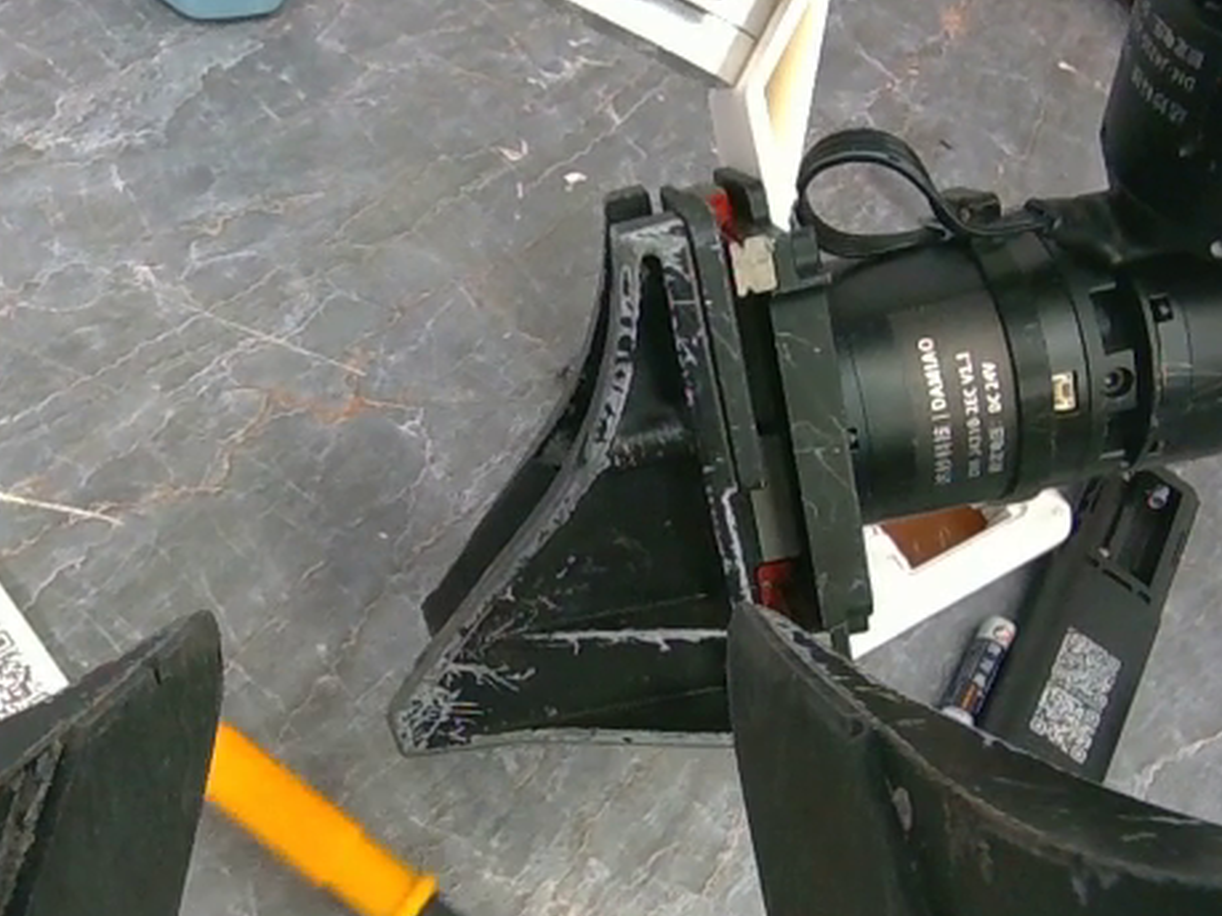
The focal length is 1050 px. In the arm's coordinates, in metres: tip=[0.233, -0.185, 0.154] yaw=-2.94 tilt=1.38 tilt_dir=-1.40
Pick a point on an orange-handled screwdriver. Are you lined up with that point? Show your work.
Orange-handled screwdriver: at (254, 789)
Going straight down, the gripper lands at: (384, 844)
Offset right in the image ≈ -0.033 m
Offset up in the image ≈ 0.007 m
Image right, in the arm's axes = (cos(yaw), sin(yaw)) = (cos(-2.94), sin(-2.94)) = (-0.980, -0.200)
Image up, in the arm's axes = (-sin(yaw), cos(yaw)) = (0.200, -0.980)
Move = offset right · image right + offset up · image up = -0.033 · (-0.980, -0.200) + 0.007 · (0.200, -0.980) = (0.034, 0.000) m
Target = tip + move = (0.233, -0.185) + (0.034, 0.000) = (0.267, -0.185) m
Length of the move = √(0.034² + 0.000²) = 0.034 m
Lined up (within 0.02 m)? 0.034 ≥ 0.02, so no
